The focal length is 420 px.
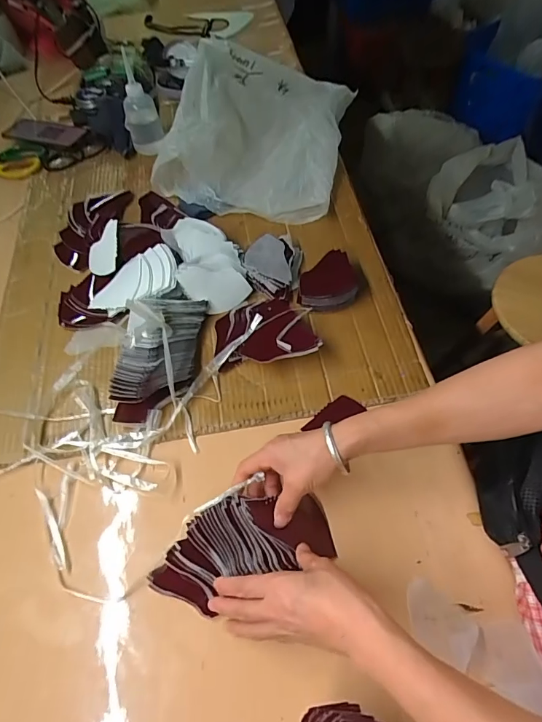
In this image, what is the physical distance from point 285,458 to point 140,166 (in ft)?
2.343

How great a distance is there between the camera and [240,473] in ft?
1.536

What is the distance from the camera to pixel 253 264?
64.3 cm

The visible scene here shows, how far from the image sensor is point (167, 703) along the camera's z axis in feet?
1.323

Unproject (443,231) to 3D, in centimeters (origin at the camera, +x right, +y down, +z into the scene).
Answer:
(60.7, -45.8, 148.1)

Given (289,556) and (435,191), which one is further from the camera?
(435,191)

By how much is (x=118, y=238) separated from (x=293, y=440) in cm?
43.0

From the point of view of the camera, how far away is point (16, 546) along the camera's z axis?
48.5 cm

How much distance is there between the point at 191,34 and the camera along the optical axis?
1215 millimetres

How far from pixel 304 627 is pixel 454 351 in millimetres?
983

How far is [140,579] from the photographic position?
45.8 cm

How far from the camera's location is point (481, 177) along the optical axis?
5.255 feet

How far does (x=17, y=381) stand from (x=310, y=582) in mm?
482

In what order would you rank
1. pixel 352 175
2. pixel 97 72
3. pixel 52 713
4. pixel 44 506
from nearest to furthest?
1. pixel 52 713
2. pixel 44 506
3. pixel 97 72
4. pixel 352 175

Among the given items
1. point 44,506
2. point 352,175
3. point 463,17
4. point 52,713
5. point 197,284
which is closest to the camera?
point 52,713

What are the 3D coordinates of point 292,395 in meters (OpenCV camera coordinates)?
(0.029, 0.046, 0.562)

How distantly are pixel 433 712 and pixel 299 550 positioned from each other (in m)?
0.179

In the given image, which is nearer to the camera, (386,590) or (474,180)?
(386,590)

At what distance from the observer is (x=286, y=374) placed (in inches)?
22.96

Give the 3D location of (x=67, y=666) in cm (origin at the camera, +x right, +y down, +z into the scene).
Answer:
(-20.7, 31.1, 42.6)

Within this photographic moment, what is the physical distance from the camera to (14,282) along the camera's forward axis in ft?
2.261

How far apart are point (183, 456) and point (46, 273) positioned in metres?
0.418

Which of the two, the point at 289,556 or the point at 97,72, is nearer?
the point at 289,556
